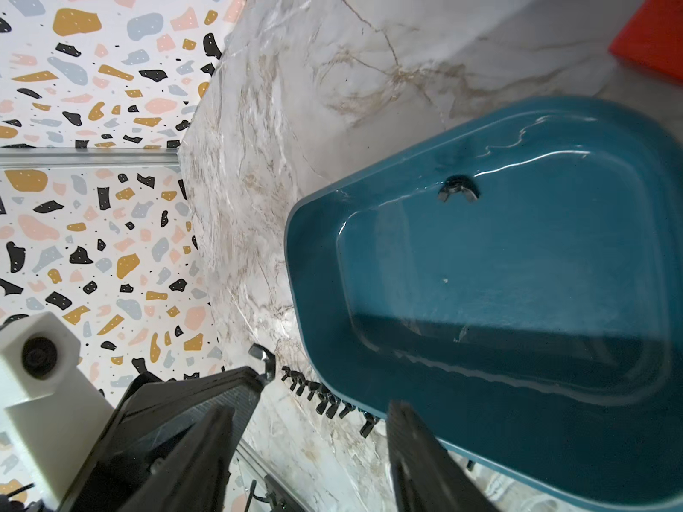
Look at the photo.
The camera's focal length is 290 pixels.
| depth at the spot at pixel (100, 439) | 14 centimeters. |
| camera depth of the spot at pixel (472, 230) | 21 centimeters. |
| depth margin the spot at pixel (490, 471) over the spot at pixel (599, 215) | 8 centimeters. |
